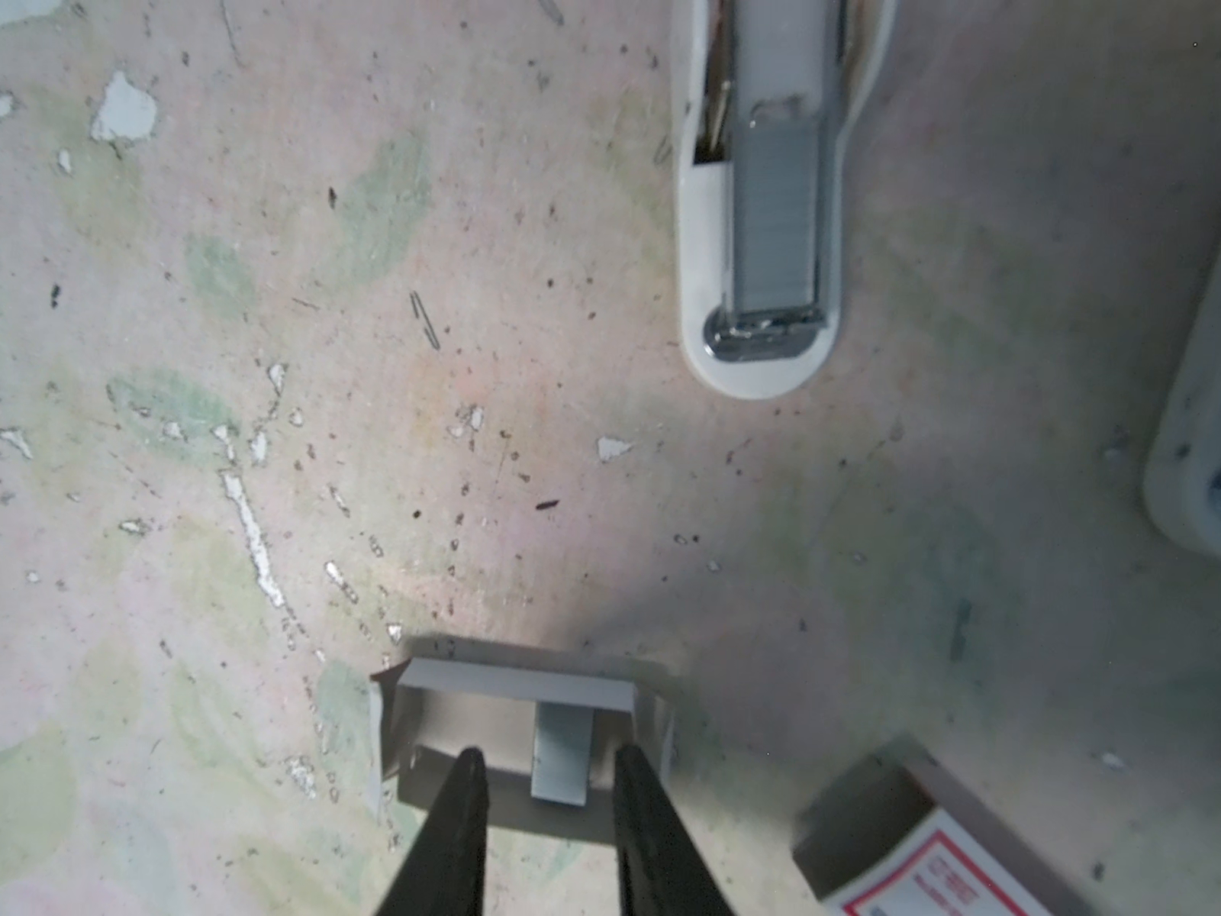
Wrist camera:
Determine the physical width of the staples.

0.5 inches

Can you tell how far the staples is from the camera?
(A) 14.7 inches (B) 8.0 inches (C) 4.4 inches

(C) 4.4 inches

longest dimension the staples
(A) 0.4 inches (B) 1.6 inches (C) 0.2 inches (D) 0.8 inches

(D) 0.8 inches

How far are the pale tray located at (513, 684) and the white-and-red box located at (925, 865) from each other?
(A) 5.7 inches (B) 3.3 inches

(B) 3.3 inches

